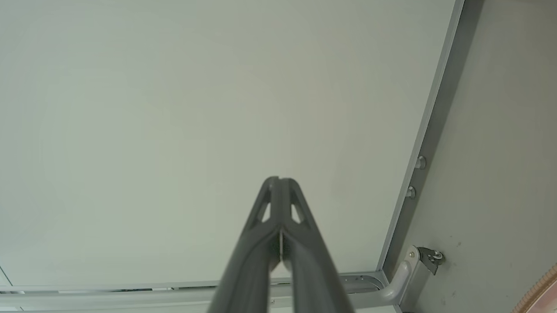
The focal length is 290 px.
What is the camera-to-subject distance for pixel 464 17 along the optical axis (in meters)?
0.64

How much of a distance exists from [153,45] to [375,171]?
1.921 ft

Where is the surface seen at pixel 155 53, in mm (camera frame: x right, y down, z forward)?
(-241, -202, 553)

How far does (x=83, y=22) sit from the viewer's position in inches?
20.20

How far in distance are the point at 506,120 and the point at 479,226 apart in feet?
0.74

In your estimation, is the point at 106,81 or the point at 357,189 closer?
the point at 106,81

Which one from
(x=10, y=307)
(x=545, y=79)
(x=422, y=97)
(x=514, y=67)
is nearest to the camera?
(x=545, y=79)

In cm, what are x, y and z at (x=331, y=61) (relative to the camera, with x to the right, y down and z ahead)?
(11.0, -19.6, 60.0)

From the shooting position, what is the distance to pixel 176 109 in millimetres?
610

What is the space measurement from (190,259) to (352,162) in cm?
53.0

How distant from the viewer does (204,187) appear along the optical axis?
707 millimetres

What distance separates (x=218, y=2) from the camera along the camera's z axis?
52.8 cm

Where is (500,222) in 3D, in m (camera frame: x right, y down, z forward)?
(0.434, 0.129, 0.556)

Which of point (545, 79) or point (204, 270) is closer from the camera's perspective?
point (545, 79)

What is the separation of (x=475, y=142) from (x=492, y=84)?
0.12 meters

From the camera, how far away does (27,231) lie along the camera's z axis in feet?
2.31

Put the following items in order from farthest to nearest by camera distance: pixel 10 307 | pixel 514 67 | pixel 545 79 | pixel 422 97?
1. pixel 10 307
2. pixel 422 97
3. pixel 514 67
4. pixel 545 79

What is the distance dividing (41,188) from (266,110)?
57.0 cm

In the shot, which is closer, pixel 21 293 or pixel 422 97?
pixel 422 97

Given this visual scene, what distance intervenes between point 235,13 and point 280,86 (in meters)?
0.17

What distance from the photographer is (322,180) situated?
0.74 m

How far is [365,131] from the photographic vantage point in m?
0.68

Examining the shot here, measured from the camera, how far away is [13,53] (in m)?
0.52
